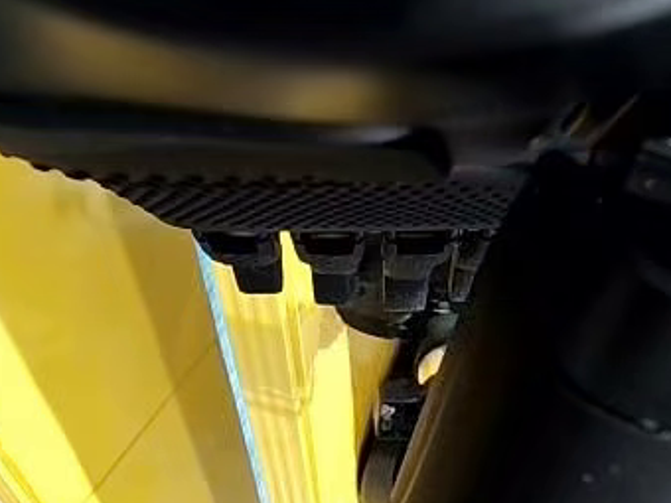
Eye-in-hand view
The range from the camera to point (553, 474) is 6 cm.
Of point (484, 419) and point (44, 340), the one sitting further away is point (44, 340).
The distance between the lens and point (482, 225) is 8 cm.
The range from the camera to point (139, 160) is 7 cm.
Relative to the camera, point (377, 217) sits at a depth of 8 cm.
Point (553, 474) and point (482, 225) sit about 4 cm from each other.
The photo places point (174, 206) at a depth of 9 cm.
